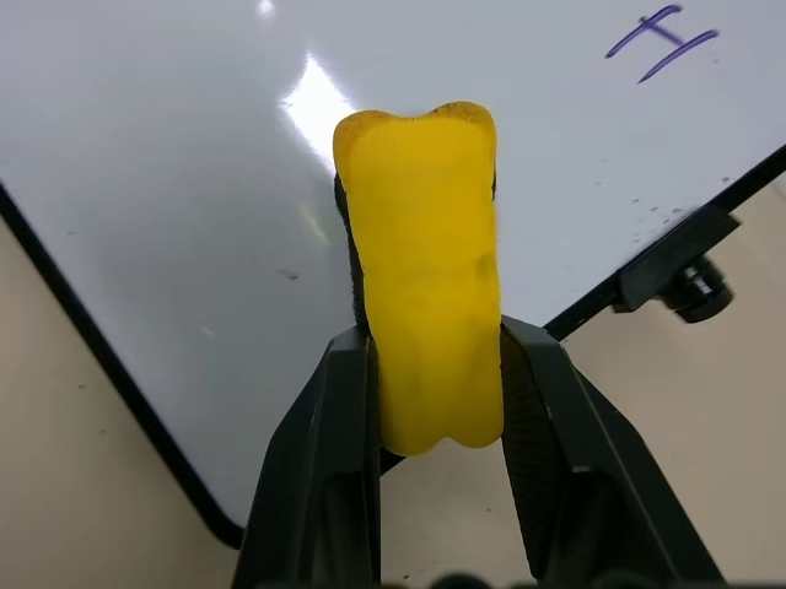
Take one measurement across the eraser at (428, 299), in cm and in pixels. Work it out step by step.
Physical span: about 6.3 cm
Edges: (412, 117), (442, 439)
Span in pixels = sqrt((442 - 412)^2 + (439 - 117)^2) = 323 px
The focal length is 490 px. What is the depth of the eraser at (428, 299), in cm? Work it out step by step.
Depth = focal length * physical span / span in pixels = 490 * 6.3 / 323 = 9.6 cm
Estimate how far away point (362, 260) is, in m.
0.10
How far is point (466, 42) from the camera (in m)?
0.13
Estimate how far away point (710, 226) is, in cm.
12.7
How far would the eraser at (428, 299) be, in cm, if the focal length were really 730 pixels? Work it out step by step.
Depth = focal length * physical span / span in pixels = 730 * 6.3 / 323 = 14.2 cm
